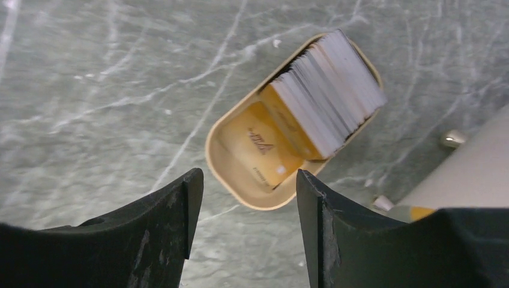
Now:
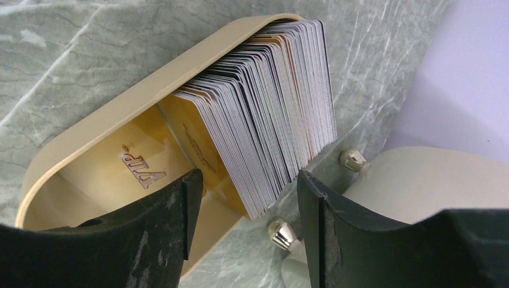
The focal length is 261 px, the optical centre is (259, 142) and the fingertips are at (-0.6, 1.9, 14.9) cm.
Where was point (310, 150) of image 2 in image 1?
[363, 109]
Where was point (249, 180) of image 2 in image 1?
[318, 133]
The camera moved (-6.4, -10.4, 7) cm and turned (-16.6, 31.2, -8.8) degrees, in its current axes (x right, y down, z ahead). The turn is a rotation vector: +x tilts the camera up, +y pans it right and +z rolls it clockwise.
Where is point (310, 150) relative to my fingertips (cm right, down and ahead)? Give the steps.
Same point in image 1: (363, 109)
Lens distortion: small
Corrected for the turn = (363, 109) rotated by (16.6, -31.2, 8.8) degrees = (227, 36)
Shift in y = 36 - 150 = -114 px
Pixels from centre = 36 - 142 = -106 px
Depth = (focal length * move down - pixels from centre * move ahead) / shift = (261 * (-10.4) - (-106) * 7) / (-114) = (-2714.4 - (-742)) / (-114) = -1972.4 / (-114) = 17.3 cm
Right of the camera = (x - centre x) * depth / focal length = (310 - 259) * 17.3 / 261 = 3.4 cm
Down from the camera = (y - centre y) * depth / focal length = (150 - 142) * 17.3 / 261 = 0.5 cm
From the fingertips = (right, down, depth) - fingertips = (3.4, 0.5, 17.3) - (-0.6, 1.9, 14.9) = (4.0, -1.4, 2.4) cm
If I closed now, would that point be between the fingertips? no
